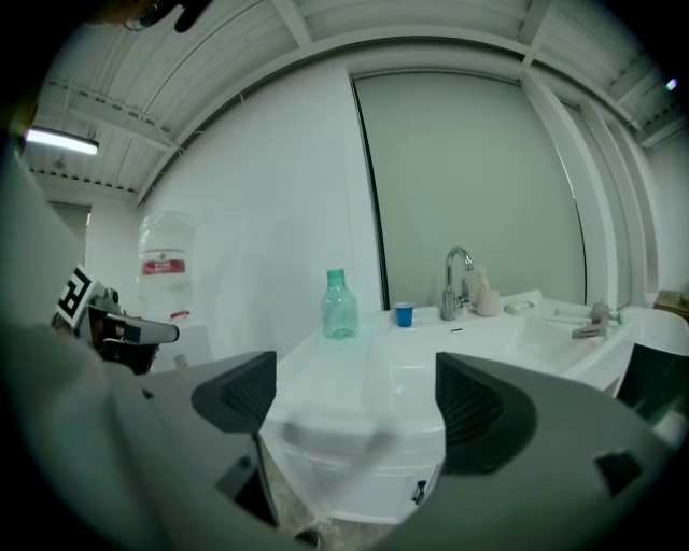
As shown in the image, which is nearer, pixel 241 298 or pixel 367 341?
pixel 367 341

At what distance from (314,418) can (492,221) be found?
1.033 metres

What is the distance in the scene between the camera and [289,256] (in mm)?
744

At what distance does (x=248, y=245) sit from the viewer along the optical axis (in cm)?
81.4

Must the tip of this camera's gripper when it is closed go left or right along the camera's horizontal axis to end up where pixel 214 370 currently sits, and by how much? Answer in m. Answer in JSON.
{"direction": "left", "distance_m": 0.046}

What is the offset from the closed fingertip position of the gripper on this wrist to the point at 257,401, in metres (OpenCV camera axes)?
(-0.035, 0.007, -0.048)

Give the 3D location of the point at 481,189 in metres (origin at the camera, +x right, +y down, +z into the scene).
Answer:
(0.711, -0.446, 0.652)

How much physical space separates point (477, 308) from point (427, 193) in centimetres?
58.5

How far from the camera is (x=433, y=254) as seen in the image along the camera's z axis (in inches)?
28.21

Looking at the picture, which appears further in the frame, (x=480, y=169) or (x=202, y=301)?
(x=202, y=301)

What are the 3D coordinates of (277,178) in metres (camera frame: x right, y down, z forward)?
(-0.381, -0.524, 0.767)

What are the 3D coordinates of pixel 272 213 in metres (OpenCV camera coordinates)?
(-0.386, -0.315, 0.770)

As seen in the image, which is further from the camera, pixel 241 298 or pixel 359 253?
pixel 241 298

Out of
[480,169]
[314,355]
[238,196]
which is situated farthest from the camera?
[238,196]

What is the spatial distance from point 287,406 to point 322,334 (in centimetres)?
35.3

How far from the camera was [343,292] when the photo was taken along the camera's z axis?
0.550 metres

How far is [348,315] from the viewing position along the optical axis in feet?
1.768

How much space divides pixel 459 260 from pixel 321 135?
0.961 metres

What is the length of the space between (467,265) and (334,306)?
43.3 cm

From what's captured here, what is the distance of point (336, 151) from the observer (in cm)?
68.3

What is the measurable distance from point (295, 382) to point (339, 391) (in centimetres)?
9.3

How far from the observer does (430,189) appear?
2.351ft

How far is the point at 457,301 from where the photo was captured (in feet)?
1.721

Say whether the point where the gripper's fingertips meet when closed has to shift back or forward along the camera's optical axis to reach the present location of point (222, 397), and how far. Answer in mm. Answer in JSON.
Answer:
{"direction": "back", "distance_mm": 67}

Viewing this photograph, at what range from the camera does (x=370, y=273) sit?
2.132 feet

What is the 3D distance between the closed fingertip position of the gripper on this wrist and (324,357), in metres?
0.338

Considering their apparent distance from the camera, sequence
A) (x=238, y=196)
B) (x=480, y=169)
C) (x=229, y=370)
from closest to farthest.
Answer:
1. (x=229, y=370)
2. (x=480, y=169)
3. (x=238, y=196)
